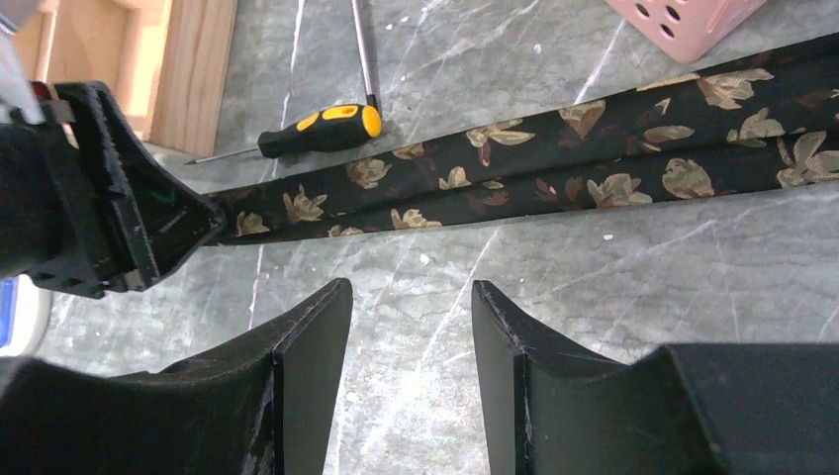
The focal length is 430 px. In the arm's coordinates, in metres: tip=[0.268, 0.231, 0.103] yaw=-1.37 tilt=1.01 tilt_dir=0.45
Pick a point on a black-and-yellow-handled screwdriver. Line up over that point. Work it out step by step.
Black-and-yellow-handled screwdriver: pixel (339, 128)
Going straight down, the gripper lands at: (481, 284)
Offset right in the picture ≈ -0.073 m
Offset up in the picture ≈ 0.088 m
Picture right, in the arm's axes = (cos(yaw), sin(yaw)) = (cos(-1.37), sin(-1.37)) = (0.199, -0.980)
Picture up, in the arm's axes = (-sin(yaw), cos(yaw)) = (0.980, 0.199)
Move = offset right * picture right + offset up * picture up = -0.073 * (0.199, -0.980) + 0.088 * (0.980, 0.199) = (0.072, 0.089) m
Target = tip + move = (0.268, 0.231) + (0.072, 0.089) = (0.340, 0.320) m
Distance to move = sqrt(0.072^2 + 0.089^2) = 0.114 m
Lined up to begin with (within 0.02 m)? 0.114 >= 0.02, so no
